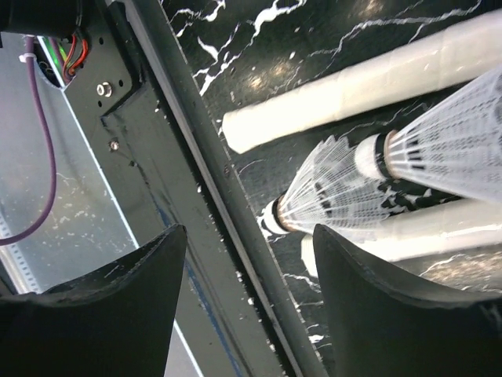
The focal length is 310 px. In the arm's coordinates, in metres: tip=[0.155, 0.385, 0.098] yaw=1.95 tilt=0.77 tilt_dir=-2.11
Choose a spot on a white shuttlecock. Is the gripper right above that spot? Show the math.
White shuttlecock: at (351, 198)
Spot straight below the gripper: (291, 203)
Gap right in the image ~ 0.028 m
Gap up in the image ~ -0.003 m
Image right, in the arm's axes = (cos(yaw), sin(yaw)) = (cos(1.95), sin(1.95)) = (-0.370, 0.929)
Image up, in the arm's axes = (-sin(yaw), cos(yaw)) = (-0.929, -0.370)
Move = gap right * image right + gap up * image up = 0.028 * (-0.370, 0.929) + (-0.003) * (-0.929, -0.370) = (-0.008, 0.027) m
Goal = tip + move = (0.155, 0.385) + (-0.008, 0.027) = (0.147, 0.412) m
Length of the move = sqrt((-0.008)**2 + 0.027**2) = 0.028 m
Lined up (within 0.02 m)? 0.028 >= 0.02, so no
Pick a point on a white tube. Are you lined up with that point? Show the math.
White tube: at (452, 56)
Spot straight below the gripper: (291, 203)
Gap right in the image ~ 0.074 m
Gap up in the image ~ 0.079 m
Image right, in the arm's axes = (cos(yaw), sin(yaw)) = (cos(1.95), sin(1.95)) = (-0.370, 0.929)
Image up, in the arm's axes = (-sin(yaw), cos(yaw)) = (-0.929, -0.370)
Move = gap right * image right + gap up * image up = 0.074 * (-0.370, 0.929) + 0.079 * (-0.929, -0.370) = (-0.101, 0.040) m
Goal = tip + move = (0.155, 0.385) + (-0.101, 0.040) = (0.054, 0.425) m
Length of the move = sqrt((-0.101)**2 + 0.040**2) = 0.109 m
Lined up (within 0.02 m)? 0.109 >= 0.02, so no
